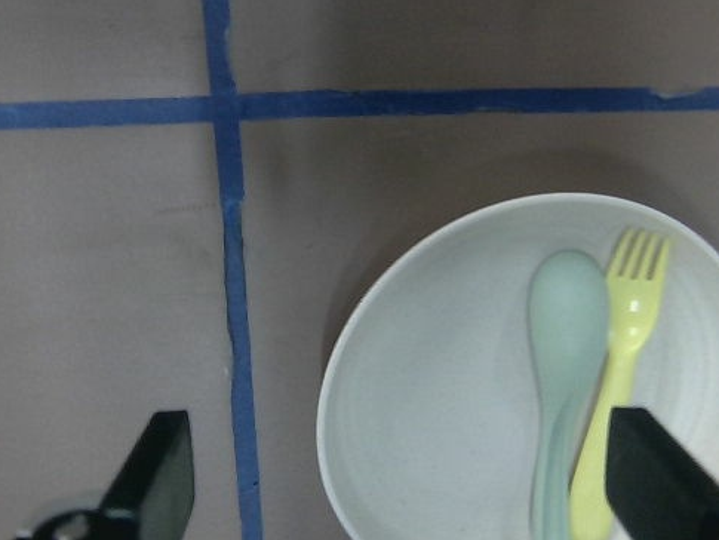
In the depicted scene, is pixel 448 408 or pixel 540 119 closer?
pixel 540 119

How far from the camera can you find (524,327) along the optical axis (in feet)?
1.016

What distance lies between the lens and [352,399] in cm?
29.7

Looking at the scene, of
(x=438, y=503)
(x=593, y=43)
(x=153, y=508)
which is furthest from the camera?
(x=438, y=503)

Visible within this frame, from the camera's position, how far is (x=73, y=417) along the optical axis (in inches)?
11.79

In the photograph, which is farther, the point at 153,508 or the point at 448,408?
the point at 448,408

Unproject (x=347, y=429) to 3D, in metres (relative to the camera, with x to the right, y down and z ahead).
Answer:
(-0.005, 0.069, 0.300)

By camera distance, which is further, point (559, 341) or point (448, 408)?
point (448, 408)

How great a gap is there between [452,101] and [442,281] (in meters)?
0.075

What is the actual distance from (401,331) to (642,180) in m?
0.123

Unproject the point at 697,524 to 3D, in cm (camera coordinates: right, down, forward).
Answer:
(5.3, 4.0, 10.9)

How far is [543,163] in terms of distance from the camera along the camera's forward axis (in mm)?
292

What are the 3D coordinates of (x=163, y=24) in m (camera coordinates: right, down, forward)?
(-0.073, -0.092, 0.256)

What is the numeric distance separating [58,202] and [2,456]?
0.387 ft

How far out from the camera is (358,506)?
30.7 cm

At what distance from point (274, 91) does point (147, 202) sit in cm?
6.7

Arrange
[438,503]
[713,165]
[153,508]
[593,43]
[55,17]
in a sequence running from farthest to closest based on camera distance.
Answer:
[438,503] > [713,165] > [593,43] > [55,17] > [153,508]

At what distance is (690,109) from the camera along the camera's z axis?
0.962 ft

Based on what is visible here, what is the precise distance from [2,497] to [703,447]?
32.3cm

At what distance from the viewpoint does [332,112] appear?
0.273m

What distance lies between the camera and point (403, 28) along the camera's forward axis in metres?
0.267

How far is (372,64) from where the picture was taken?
270mm

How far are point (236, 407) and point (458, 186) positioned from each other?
0.137 m
